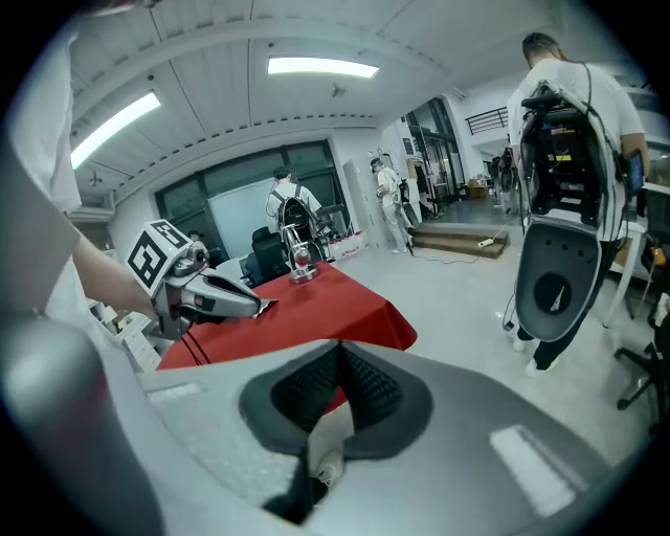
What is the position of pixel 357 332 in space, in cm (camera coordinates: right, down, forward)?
(4.5, 16.4, 35.5)

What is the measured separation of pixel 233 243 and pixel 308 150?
93.76 inches

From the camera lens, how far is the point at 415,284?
175.3 centimetres

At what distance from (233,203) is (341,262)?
91.41 inches

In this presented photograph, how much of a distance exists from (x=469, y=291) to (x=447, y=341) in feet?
2.26

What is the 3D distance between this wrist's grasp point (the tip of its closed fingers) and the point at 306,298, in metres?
0.44

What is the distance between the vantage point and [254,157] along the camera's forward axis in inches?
98.17

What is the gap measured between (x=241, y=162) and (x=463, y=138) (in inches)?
294.55

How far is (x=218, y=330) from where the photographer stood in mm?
479

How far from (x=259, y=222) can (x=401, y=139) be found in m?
3.89

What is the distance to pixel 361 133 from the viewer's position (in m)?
2.82

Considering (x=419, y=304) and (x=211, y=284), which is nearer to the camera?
(x=211, y=284)

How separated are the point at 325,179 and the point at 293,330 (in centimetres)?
330.9

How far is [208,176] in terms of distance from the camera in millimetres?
2222

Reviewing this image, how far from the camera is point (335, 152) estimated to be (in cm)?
277.9

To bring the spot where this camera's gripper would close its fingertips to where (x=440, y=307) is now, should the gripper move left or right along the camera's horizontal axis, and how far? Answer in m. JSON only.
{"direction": "right", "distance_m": 0.946}

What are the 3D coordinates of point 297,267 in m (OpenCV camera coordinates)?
(-0.162, 0.017, 0.618)

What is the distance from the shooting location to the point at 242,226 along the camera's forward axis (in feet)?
8.70

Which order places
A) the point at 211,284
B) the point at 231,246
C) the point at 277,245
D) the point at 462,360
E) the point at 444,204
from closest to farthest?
1. the point at 211,284
2. the point at 462,360
3. the point at 277,245
4. the point at 231,246
5. the point at 444,204

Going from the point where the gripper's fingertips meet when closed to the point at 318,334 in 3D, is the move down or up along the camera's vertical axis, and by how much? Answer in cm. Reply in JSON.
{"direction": "down", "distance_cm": 11.2}

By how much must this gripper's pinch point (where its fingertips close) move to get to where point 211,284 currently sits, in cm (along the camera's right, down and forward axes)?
(-18.8, -2.0, 9.9)

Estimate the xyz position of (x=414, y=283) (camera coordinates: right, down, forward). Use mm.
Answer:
(906, 241, 1783)

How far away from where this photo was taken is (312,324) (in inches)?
15.44

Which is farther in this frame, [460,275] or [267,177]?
[267,177]

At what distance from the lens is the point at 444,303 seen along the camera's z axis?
131.5 cm

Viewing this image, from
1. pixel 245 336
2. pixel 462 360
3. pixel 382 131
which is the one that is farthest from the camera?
pixel 382 131

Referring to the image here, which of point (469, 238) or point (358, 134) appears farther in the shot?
point (358, 134)
